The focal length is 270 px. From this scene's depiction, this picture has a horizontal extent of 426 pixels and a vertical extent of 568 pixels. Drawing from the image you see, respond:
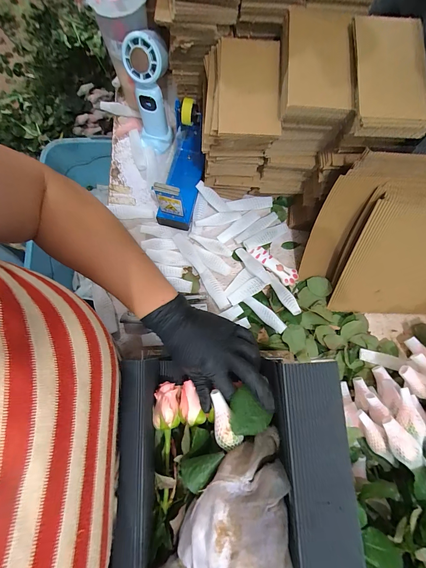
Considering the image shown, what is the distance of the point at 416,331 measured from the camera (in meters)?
0.505

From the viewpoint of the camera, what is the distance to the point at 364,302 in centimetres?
48.5

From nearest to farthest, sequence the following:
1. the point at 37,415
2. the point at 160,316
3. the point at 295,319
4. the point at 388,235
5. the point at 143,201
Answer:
the point at 37,415 < the point at 160,316 < the point at 388,235 < the point at 295,319 < the point at 143,201

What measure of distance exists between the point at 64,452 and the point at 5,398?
5.0 centimetres

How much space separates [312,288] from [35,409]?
18.01 inches

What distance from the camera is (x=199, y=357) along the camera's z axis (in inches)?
11.67

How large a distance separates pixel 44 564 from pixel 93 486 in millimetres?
40

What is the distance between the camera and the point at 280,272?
19.84 inches

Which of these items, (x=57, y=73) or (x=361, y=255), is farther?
(x=57, y=73)

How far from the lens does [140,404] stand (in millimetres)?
307

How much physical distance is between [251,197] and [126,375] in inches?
16.09

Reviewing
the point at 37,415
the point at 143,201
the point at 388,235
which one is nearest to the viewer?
the point at 37,415

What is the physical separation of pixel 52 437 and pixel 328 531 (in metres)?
0.262

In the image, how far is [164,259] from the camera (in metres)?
0.498

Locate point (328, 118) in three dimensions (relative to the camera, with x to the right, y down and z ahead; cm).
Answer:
(14.7, -21.0, 34.4)

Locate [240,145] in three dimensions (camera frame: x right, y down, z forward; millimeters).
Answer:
(40, -204, 397)

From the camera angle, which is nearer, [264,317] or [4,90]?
[264,317]

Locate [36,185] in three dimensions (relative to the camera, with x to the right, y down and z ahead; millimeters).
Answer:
(-171, -95, 261)

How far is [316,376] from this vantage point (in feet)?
0.905

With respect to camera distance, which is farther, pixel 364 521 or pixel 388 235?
pixel 388 235

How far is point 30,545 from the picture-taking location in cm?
14.6

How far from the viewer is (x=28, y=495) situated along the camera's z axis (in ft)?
0.489

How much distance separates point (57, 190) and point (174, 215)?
0.238 m
